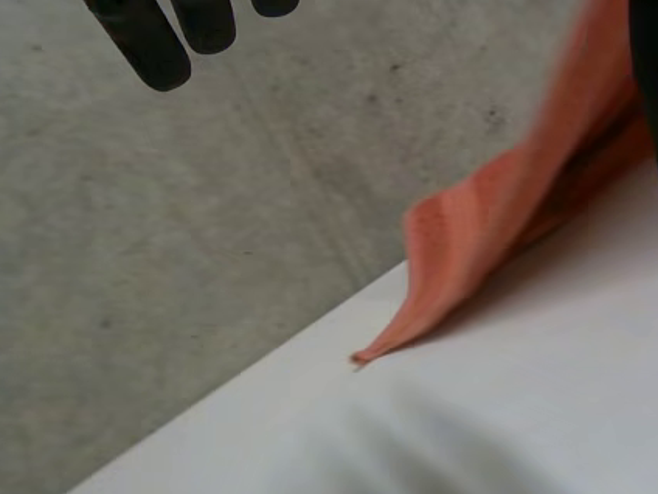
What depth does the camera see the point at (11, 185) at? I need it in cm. 51 centimeters
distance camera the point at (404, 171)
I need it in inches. 24 inches
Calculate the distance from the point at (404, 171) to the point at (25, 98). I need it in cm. 33 centimeters
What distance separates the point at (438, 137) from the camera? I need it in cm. 61 centimeters
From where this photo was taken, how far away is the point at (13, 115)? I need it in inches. 20 inches
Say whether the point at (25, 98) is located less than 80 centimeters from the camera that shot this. Yes
